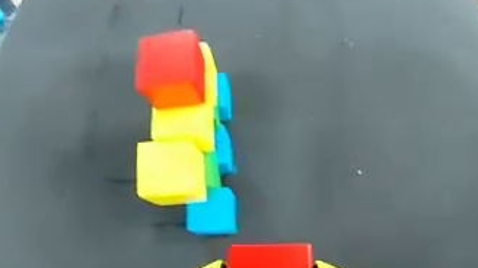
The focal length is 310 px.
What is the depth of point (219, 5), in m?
0.301
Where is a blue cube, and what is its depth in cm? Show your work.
Location: (212, 216)
Edges: (187, 211), (236, 211)
Size in the image = 236 - 187 = 49 px
Physical size ≈ 3.5 cm
Depth = focal length · physical size / size in the image = 310 · 3.5 / 49 = 22.1 cm
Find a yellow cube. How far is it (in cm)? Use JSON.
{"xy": [169, 168], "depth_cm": 15.6}
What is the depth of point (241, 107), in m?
0.263
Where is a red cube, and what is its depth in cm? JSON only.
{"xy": [169, 63], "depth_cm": 14.0}
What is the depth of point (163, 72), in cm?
13.8
